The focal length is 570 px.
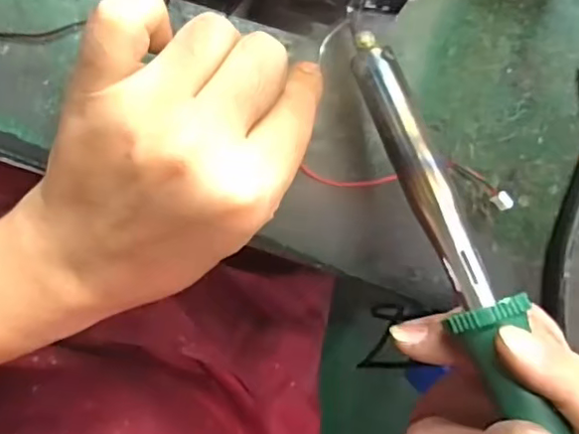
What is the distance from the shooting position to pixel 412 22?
11.68 inches

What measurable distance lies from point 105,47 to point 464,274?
0.534ft

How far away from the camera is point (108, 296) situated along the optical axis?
22.1cm

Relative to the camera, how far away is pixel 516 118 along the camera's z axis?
0.32 m

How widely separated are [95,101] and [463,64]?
19.8 cm

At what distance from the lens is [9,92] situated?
24.9 centimetres

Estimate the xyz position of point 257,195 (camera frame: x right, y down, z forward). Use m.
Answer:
(-0.013, -0.008, 0.199)

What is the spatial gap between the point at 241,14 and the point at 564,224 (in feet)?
0.68

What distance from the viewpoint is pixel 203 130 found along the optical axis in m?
0.19

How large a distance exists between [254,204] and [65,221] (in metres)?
0.07

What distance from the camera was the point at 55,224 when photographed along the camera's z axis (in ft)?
0.71

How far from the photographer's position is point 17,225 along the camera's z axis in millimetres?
221

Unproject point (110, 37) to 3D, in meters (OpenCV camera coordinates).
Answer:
(-0.060, -0.060, 0.181)

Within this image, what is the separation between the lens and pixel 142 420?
0.34 metres

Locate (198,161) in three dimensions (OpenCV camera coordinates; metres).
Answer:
(-0.032, -0.019, 0.192)

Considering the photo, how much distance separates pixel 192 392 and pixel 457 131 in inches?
9.83

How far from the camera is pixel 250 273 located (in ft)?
1.55
